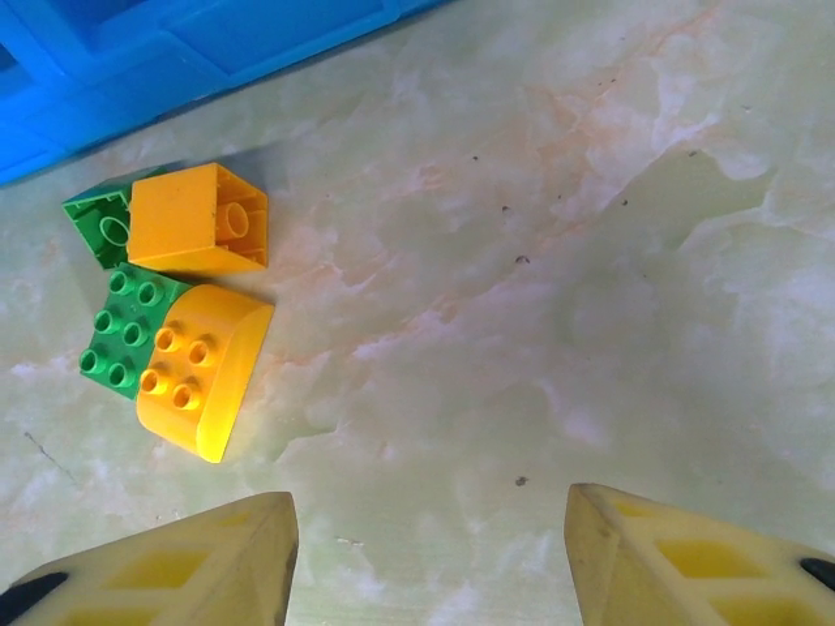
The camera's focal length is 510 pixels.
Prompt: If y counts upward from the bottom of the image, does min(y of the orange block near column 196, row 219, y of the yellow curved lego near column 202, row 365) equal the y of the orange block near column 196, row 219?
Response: no

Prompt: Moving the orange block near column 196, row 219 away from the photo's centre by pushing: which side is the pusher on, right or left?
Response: right

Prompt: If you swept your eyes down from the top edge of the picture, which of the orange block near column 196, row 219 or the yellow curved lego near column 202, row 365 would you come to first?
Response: the orange block

